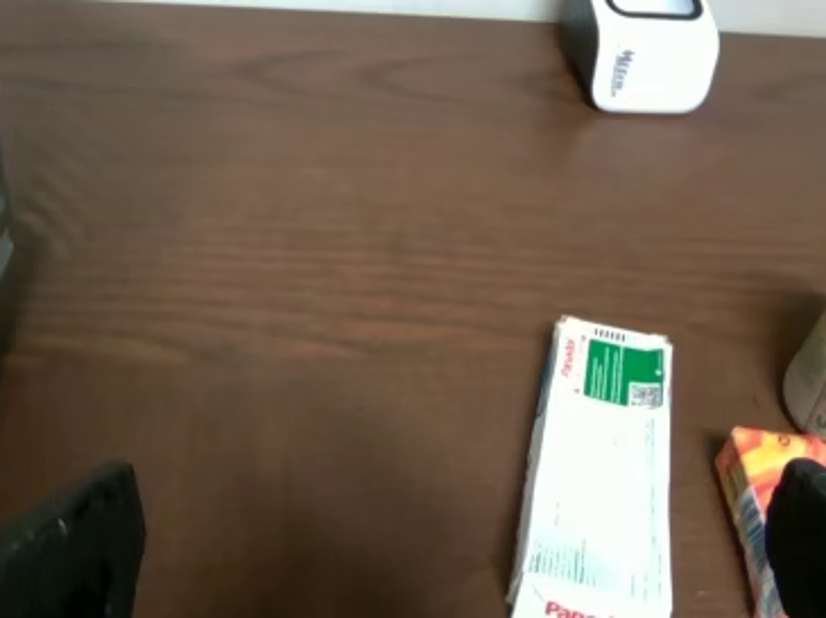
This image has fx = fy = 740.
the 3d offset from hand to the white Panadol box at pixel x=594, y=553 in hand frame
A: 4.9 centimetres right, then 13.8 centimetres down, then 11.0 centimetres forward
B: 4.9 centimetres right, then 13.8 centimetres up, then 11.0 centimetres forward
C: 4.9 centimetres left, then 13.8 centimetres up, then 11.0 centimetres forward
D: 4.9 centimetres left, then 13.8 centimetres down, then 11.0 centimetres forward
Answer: A
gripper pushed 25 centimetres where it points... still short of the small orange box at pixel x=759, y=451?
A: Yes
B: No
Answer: B
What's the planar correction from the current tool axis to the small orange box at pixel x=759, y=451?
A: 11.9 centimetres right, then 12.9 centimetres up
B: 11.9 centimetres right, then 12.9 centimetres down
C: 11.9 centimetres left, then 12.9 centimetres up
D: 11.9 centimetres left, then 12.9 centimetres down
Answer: B
